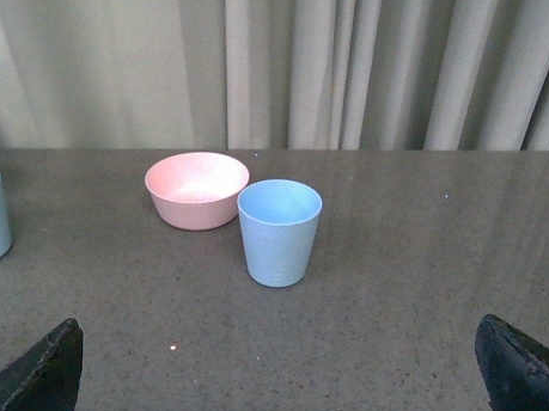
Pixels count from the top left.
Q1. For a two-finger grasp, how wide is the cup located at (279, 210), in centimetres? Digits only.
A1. 6.8

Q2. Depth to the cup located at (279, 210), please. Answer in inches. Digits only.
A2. 18.8

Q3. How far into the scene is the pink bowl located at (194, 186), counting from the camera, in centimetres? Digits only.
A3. 61.0

